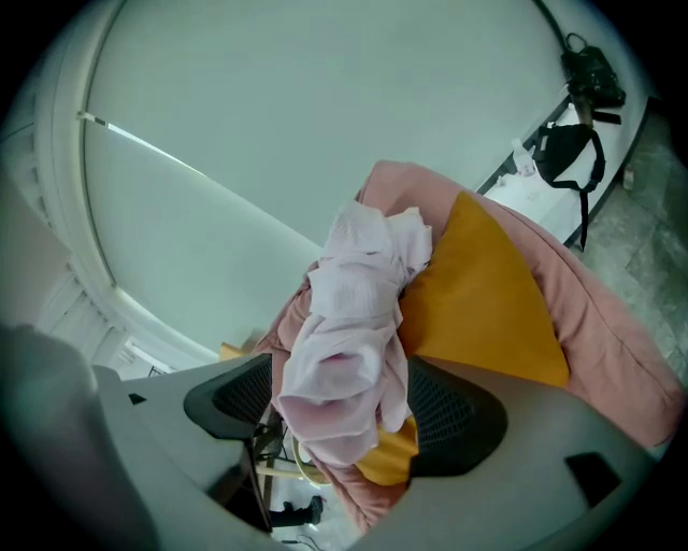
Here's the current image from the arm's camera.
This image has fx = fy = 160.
depth of the cloth located at column 349, row 322:
14.0 cm
range the spot at column 378, row 144 to the cushion located at column 485, row 290:
50.5 cm
the cushion located at column 485, row 290 distance to camera:
15.2 cm
the spot at column 410, row 202 camera distance:
25.0 cm
the spot at column 415, row 290 camera depth:
20.0 cm
the spot at column 302, row 391 distance from lens:
11.5 cm
